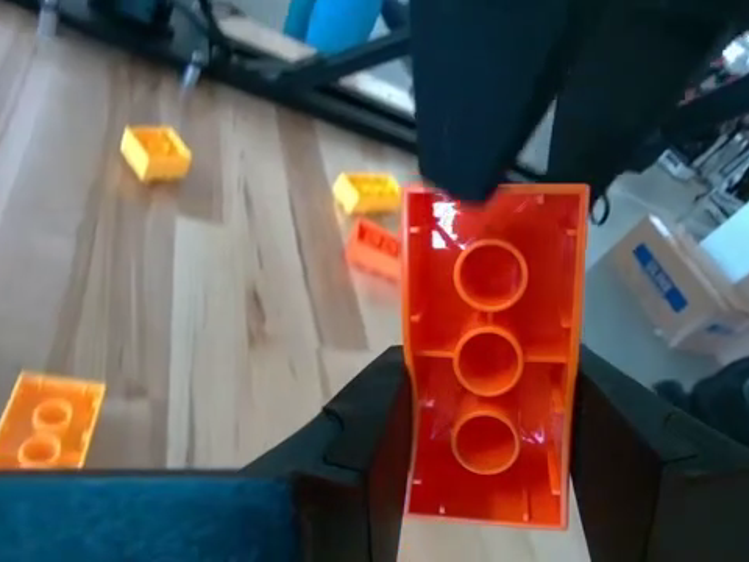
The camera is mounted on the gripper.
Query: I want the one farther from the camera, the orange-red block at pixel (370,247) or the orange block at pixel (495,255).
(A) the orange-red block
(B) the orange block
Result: A
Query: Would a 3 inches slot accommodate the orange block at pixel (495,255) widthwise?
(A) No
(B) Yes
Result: B
